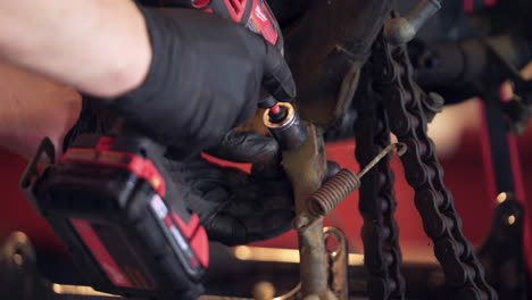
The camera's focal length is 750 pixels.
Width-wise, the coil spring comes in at 0.017 meters.
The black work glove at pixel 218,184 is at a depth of 0.600 meters.
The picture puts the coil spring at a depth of 0.514 meters.
